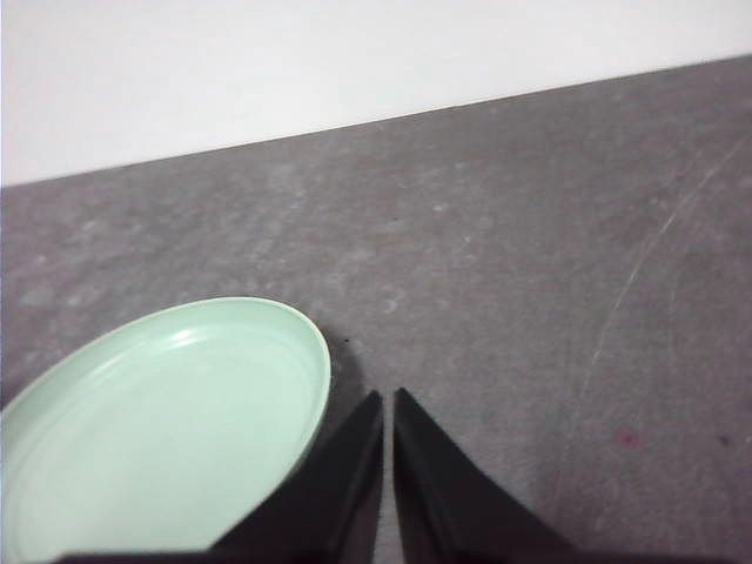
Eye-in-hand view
what's the in-plane offset to the plate near (166, 424) from the tool tip's line
(Unit: mm) -> left by 127 and down by 117
How far ahead along the tool axis is the plate near (166, 424) from the TCP, in mm? Leave out the unit. -> 153
